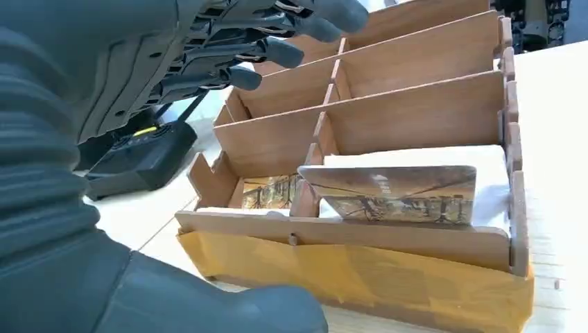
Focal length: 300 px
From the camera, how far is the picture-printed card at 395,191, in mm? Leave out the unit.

102

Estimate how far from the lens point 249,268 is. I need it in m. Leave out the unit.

0.201

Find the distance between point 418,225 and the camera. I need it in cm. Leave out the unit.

12.2

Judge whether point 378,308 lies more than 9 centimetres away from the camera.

yes

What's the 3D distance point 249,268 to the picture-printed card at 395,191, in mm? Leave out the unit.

132

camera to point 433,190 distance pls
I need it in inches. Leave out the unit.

3.8

